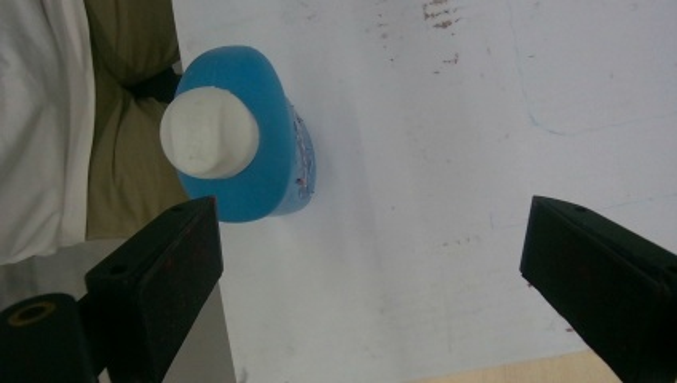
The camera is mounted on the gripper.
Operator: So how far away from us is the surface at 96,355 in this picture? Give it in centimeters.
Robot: 6.1 centimeters
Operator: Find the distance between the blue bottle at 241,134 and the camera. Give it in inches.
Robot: 4.7 inches
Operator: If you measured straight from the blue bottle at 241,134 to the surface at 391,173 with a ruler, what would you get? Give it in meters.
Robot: 0.206 meters
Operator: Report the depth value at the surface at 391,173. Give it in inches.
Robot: 12.2 inches
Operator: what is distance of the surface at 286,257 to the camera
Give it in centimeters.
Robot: 30.8 centimeters
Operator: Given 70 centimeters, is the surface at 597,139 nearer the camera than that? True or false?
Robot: true
